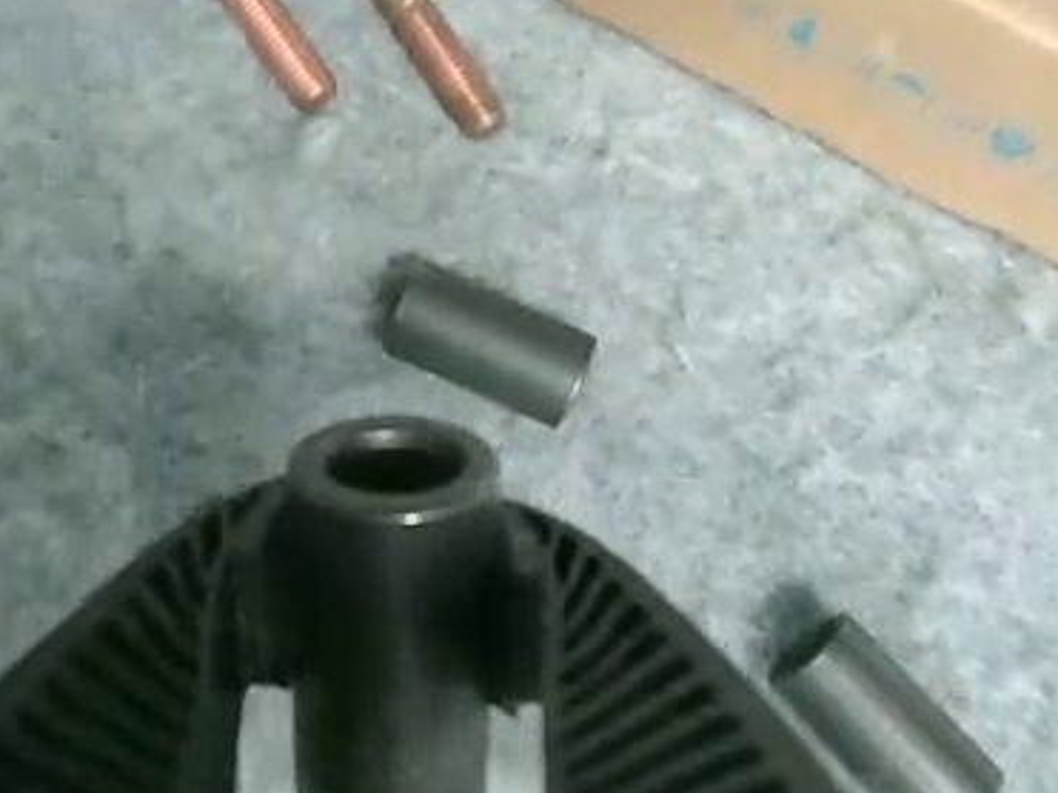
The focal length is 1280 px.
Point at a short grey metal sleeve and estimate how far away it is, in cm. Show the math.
Location: (925, 768)
Edges: (850, 767), (925, 697)
Size in pixels = √((925 − 850)² + (767 − 697)²) = 103 px
Physical size ≈ 1.6 cm
Depth = focal length × physical size / size in pixels = 1280 × 1.6 / 103 = 19.9 cm
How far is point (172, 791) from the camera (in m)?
0.088
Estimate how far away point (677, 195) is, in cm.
25.6
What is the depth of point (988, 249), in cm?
26.4
